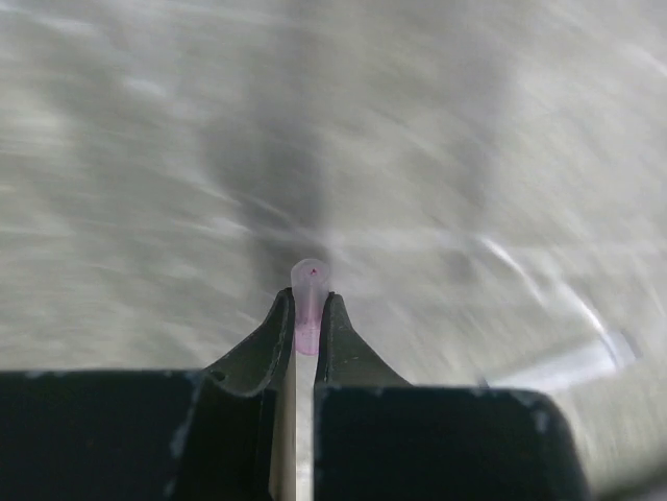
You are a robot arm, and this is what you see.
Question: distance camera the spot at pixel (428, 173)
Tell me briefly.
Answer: 13.5 cm or so.

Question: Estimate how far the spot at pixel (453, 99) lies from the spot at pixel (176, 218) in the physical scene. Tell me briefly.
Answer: Approximately 9.2 cm.

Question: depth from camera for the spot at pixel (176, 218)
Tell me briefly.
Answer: Roughly 13.0 cm from the viewpoint.

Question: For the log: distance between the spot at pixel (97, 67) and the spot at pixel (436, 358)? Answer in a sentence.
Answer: The distance is about 19.0 cm.

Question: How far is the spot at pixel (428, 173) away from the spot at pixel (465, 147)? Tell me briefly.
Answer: 1.4 cm

